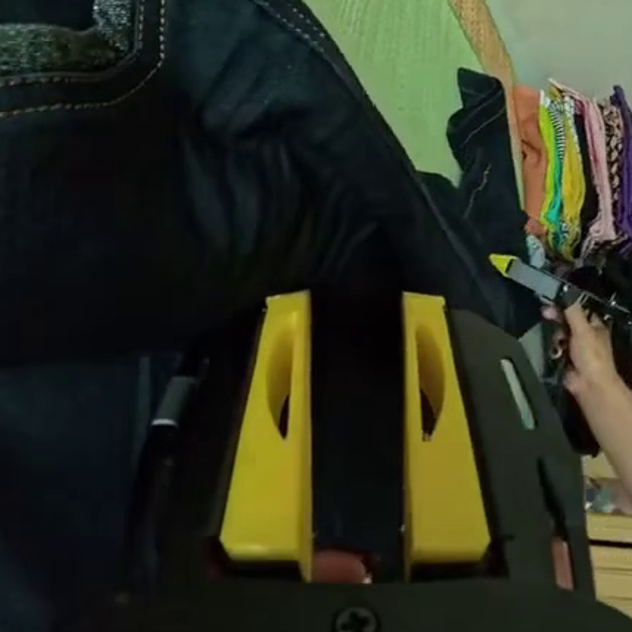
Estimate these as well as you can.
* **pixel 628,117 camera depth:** 1186mm
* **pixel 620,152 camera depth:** 1211mm
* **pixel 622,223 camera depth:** 1230mm
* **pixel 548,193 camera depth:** 1378mm
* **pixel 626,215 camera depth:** 1217mm
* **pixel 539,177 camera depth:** 1406mm
